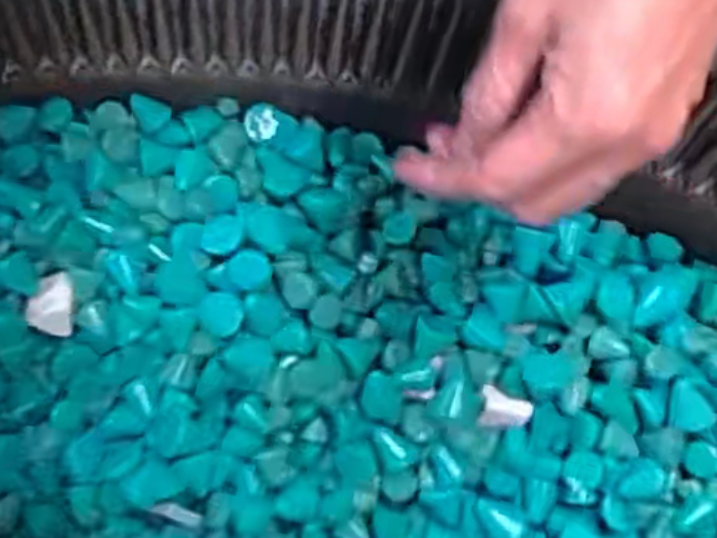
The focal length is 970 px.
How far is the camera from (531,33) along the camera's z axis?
29.7 cm

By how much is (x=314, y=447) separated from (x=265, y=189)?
0.394 feet

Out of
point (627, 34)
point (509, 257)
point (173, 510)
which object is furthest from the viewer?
point (509, 257)

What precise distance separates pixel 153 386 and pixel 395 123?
17.4cm

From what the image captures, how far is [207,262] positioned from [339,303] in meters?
0.062

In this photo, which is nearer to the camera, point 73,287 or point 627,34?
point 627,34

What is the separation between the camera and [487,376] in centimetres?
44.4

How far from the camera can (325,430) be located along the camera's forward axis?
42.8 centimetres

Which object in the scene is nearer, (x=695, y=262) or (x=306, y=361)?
(x=306, y=361)

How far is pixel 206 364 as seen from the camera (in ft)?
1.389

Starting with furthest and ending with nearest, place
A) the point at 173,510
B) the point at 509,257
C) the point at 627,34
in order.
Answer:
the point at 509,257, the point at 173,510, the point at 627,34

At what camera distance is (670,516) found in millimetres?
430

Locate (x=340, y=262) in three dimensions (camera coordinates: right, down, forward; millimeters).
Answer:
(-9, -3, 450)

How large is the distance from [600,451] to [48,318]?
24.9 centimetres

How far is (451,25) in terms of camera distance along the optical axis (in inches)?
16.28

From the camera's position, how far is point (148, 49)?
1.448 feet

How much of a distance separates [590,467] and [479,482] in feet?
0.158

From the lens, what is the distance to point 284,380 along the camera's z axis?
42.5 centimetres

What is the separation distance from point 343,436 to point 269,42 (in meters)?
0.181

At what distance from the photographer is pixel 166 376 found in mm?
426

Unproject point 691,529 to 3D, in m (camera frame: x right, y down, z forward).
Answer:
(0.139, 0.110, 0.430)

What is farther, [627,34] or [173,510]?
[173,510]

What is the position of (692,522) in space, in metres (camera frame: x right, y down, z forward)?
(0.140, 0.107, 0.430)
